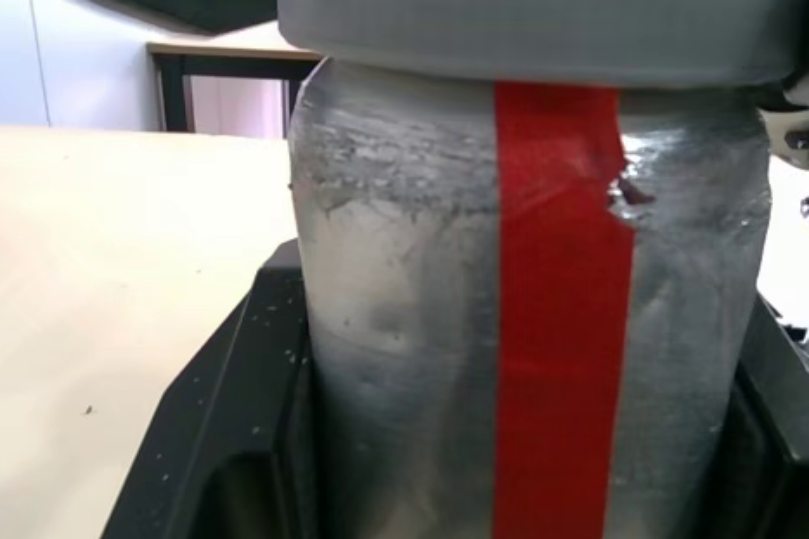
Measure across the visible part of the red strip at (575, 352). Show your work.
True span ≈ 1.0 cm
Endpoints: (498, 351), (621, 353)
Span in pixels = √((621 - 498)² + (353 - 351)²) = 123 px
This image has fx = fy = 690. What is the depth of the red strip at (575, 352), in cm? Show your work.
Depth = focal length · true span / span in pixels = 690 · 1.0 / 123 = 5.6 cm
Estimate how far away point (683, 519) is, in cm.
6.5
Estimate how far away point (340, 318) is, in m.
0.062
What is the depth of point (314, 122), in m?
0.062
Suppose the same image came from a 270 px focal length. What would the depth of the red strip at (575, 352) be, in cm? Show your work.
Depth = focal length · true span / span in pixels = 270 · 1.0 / 123 = 2.2 cm
